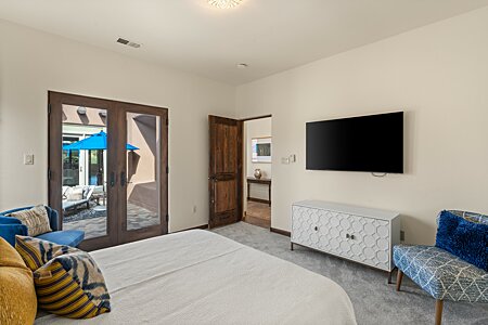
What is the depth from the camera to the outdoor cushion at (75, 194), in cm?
323.0
